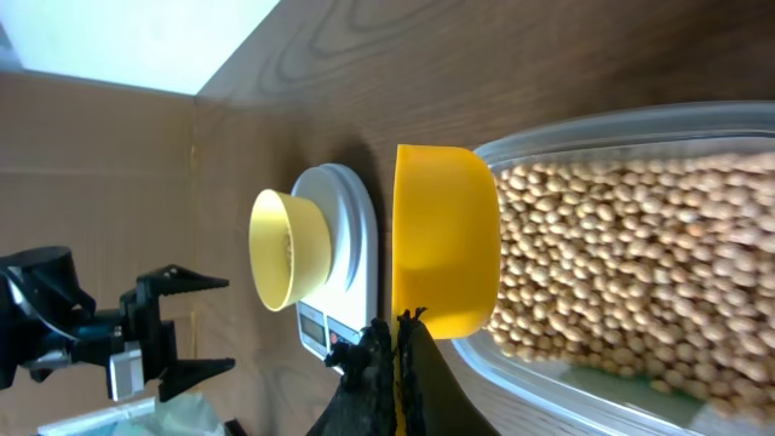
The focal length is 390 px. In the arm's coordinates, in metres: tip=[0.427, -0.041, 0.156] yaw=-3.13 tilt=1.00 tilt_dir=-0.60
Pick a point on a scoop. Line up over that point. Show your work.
Scoop: at (445, 198)
Going straight down, the gripper lands at: (609, 310)
Gap right in the picture ≈ -0.003 m
Gap up in the picture ≈ 0.041 m
Picture right, in the arm's axes = (cos(yaw), sin(yaw)) = (cos(-3.13), sin(-3.13)) = (-1.000, -0.012)
Picture up, in the arm's axes = (-sin(yaw), cos(yaw)) = (0.012, -1.000)
Move = gap right × picture right + gap up × picture up = -0.003 × (-1.000, -0.012) + 0.041 × (0.012, -1.000) = (0.003, -0.041) m
New position = tip + move = (0.427, -0.041) + (0.003, -0.041) = (0.430, -0.082) m
Length of the move = √(0.003² + (-0.041)²) = 0.041 m
Already lined up (within 0.02 m)? 0.041 ≥ 0.02, so no
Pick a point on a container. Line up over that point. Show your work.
Container: at (614, 405)
Going straight down, the gripper lands at: (609, 310)
Gap right in the picture ≈ 0.009 m
Gap up in the picture ≈ -0.034 m
Picture right, in the arm's axes = (cos(yaw), sin(yaw)) = (cos(-3.13), sin(-3.13)) = (-1.000, -0.012)
Picture up, in the arm's axes = (-sin(yaw), cos(yaw)) = (0.012, -1.000)
Move = gap right × picture right + gap up × picture up = 0.009 × (-1.000, -0.012) + (-0.034) × (0.012, -1.000) = (-0.009, 0.034) m
New position = tip + move = (0.427, -0.041) + (-0.009, 0.034) = (0.418, -0.007) m
Length of the move = √((-0.009)² + 0.034²) = 0.035 m
Already lined up (within 0.02 m)? 0.035 ≥ 0.02, so no
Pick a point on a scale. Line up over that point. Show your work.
Scale: at (337, 309)
Going straight down, the gripper lands at: (609, 310)
Gap right in the picture ≈ -0.278 m
Gap up in the picture ≈ -0.039 m
Picture right, in the arm's axes = (cos(yaw), sin(yaw)) = (cos(-3.13), sin(-3.13)) = (-1.000, -0.012)
Picture up, in the arm's axes = (-sin(yaw), cos(yaw)) = (0.012, -1.000)
Move = gap right × picture right + gap up × picture up = -0.278 × (-1.000, -0.012) + (-0.039) × (0.012, -1.000) = (0.278, 0.042) m
New position = tip + move = (0.427, -0.041) + (0.278, 0.042) = (0.705, 0.001) m
Length of the move = √(0.278² + 0.042²) = 0.281 m
Already lined up (within 0.02 m)? 0.281 ≥ 0.02, so no
